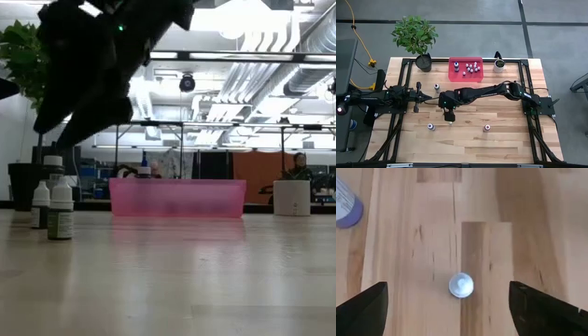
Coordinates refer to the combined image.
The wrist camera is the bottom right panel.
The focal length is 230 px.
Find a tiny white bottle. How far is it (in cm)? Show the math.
Position in the image: (461, 286)
Edge pixels: (452, 294), (470, 276)
Apparent size = √((470 - 452)² + (294 - 276)²) = 25 px
True size ≈ 1.8 cm
Depth = focal length × true size / apparent size = 230 × 1.8 / 25 = 16.6 cm
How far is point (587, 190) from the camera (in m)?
0.20
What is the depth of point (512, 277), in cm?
19.3
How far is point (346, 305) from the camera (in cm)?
7.8
